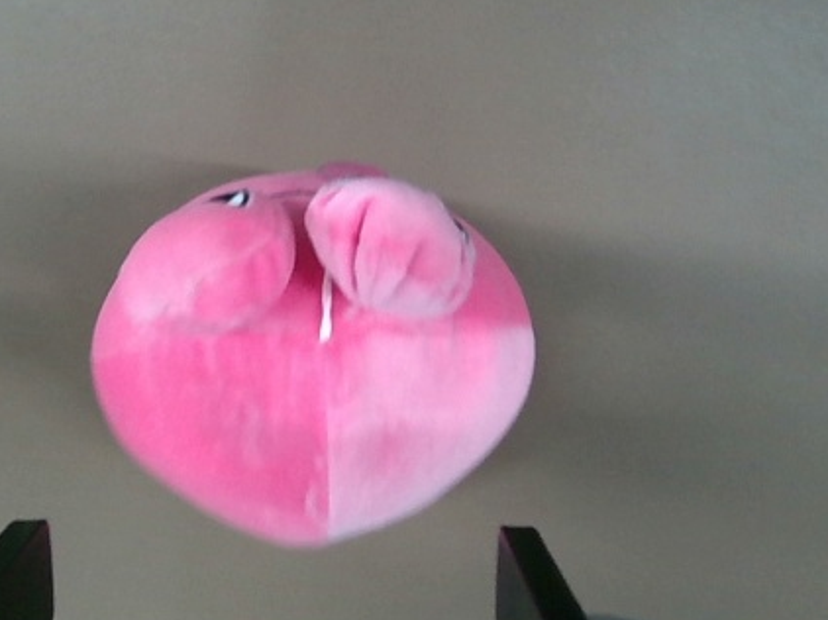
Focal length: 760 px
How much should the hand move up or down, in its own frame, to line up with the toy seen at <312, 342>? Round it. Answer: 1 inch up
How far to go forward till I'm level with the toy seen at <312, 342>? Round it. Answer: 4 inches
